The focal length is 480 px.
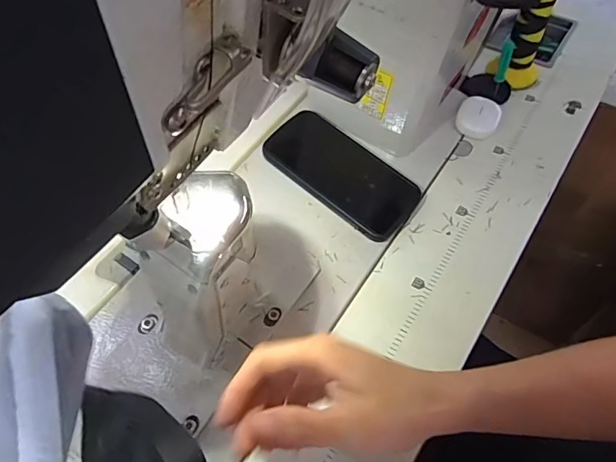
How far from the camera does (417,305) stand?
446 millimetres

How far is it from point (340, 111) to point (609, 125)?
407mm

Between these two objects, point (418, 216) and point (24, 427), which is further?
point (418, 216)

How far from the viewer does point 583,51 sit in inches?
24.72

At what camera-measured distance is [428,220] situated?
0.494m

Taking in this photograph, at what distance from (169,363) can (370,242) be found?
0.720 feet

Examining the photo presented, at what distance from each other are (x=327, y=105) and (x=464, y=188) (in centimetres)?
17.4

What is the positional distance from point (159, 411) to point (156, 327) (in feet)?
0.434

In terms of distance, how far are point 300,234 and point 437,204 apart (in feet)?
0.492

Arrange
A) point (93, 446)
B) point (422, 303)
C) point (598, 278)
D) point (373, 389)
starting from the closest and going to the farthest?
point (93, 446) → point (373, 389) → point (422, 303) → point (598, 278)

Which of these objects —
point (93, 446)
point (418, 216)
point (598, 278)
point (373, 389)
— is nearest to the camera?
point (93, 446)

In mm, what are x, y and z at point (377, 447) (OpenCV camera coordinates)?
(38, 119, 263)

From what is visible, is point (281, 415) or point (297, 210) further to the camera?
point (297, 210)

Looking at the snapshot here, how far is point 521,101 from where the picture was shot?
0.580 meters

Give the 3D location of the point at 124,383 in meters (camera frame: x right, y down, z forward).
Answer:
(-0.150, 0.126, 0.393)

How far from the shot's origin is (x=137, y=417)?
278 millimetres

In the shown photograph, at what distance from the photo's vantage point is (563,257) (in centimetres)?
90.0

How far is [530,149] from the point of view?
1.769 feet

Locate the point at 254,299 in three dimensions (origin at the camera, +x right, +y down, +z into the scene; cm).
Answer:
(-4.8, 6.1, 43.0)

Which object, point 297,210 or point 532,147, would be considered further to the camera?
point 532,147

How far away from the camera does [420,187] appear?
512 millimetres

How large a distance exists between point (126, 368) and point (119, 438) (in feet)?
0.502

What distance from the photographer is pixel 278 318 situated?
0.429m
